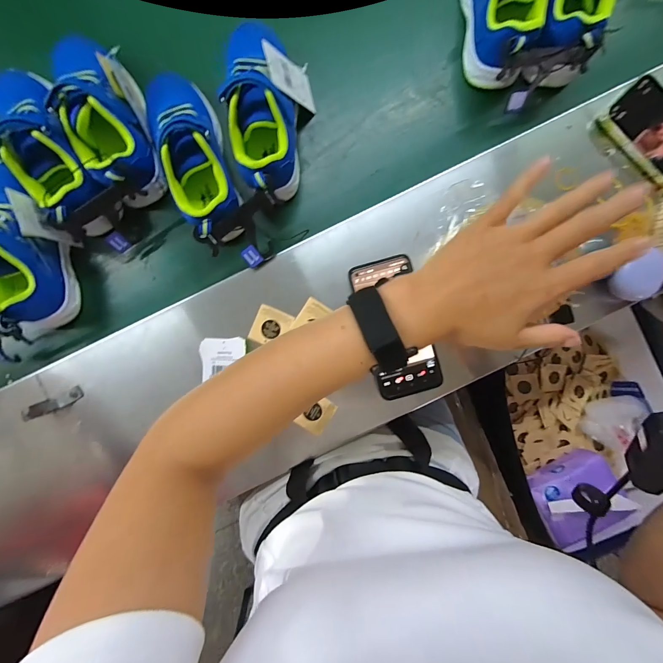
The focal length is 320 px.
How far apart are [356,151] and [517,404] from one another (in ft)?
1.629

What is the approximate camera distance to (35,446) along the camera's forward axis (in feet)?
1.865

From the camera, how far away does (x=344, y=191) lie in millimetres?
404

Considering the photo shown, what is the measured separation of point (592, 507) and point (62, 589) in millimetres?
399

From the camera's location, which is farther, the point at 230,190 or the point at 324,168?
the point at 324,168

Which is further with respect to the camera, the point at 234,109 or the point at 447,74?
the point at 447,74

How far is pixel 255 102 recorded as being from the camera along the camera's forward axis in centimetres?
34.7

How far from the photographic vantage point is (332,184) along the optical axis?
1.322 ft

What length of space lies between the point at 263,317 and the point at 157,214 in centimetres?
20.3

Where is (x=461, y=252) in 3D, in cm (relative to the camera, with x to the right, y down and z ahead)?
(9.3, -5.6, 22.7)

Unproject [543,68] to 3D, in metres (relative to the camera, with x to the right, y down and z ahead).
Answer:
(0.236, -0.293, 0.352)

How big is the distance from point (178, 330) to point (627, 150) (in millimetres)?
579

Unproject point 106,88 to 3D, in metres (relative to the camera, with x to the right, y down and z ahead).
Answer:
(-0.251, -0.271, 0.353)

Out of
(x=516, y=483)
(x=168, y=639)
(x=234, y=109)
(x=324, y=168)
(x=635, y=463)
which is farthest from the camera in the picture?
(x=516, y=483)

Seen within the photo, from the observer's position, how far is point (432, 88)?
1.323 ft

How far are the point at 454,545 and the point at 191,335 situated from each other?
35.3cm

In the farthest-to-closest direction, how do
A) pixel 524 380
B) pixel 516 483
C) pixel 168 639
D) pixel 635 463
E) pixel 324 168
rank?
pixel 524 380, pixel 516 483, pixel 324 168, pixel 635 463, pixel 168 639

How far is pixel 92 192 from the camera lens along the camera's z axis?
354mm

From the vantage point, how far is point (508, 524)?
1.855ft

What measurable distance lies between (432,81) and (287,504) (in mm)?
545

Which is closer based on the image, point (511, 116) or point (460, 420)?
point (511, 116)

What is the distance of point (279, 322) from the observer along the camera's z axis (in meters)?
0.377

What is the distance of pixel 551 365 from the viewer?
0.567 m
